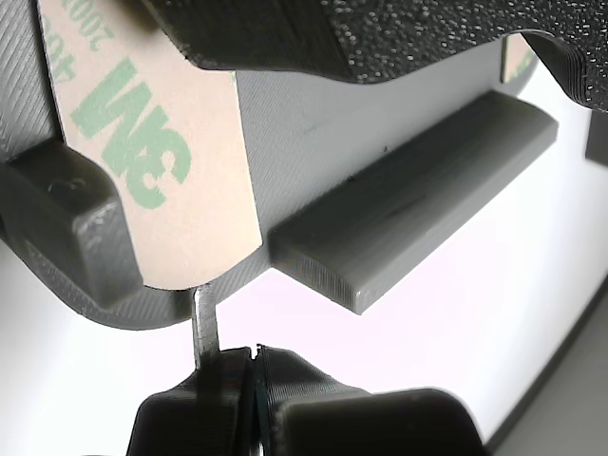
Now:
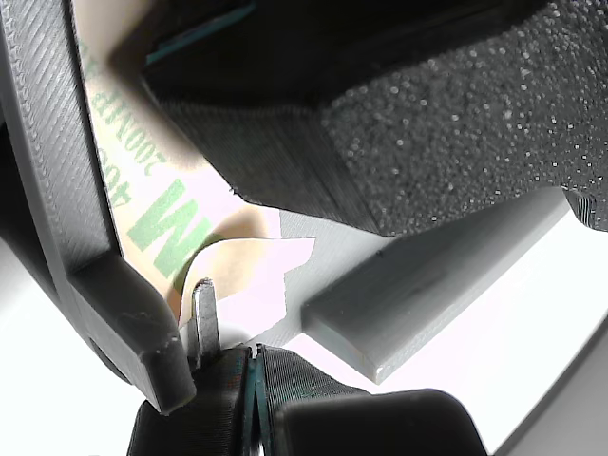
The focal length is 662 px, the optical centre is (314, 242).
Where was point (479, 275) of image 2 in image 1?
[461, 198]
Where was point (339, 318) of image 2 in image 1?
[311, 242]
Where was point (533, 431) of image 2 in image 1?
[520, 425]
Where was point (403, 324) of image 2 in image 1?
[383, 245]
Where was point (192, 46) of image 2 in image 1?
out of view
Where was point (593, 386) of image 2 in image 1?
[578, 375]
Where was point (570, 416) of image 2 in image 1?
[557, 407]
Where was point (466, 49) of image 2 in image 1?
out of view
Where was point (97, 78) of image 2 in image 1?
out of view
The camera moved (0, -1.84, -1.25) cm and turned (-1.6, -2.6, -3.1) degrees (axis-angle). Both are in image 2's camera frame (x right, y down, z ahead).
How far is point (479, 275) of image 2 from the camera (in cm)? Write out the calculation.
Same point in image 1: (461, 198)
Lens distortion: small
With the camera's turn undone = (461, 198) rotated by (1.6, 2.6, 3.1) degrees = (496, 188)
Disparity in y = 188 - 275 = -87 px
Pixels from centre = 188 - 242 = -54 px
Depth = (focal length × move down - pixels from centre × move ahead) / disparity = (662 × (-1.84) - (-54) × (-1.25)) / (-87) = (-1218.08 - 67.5) / (-87) = -1285.58 / (-87) = 14.8 cm
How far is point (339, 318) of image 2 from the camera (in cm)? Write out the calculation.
Same point in image 1: (311, 242)
Lens distortion: small
With the camera's turn undone = (311, 242) rotated by (1.6, 2.6, 3.1) degrees = (342, 224)
Disparity in y = 224 - 318 = -94 px
Pixels from centre = 224 - 242 = -18 px
Depth = (focal length × move down - pixels from centre × move ahead) / disparity = (662 × (-1.84) - (-18) × (-1.25)) / (-94) = (-1218.08 - 22.5) / (-94) = -1240.58 / (-94) = 13.2 cm
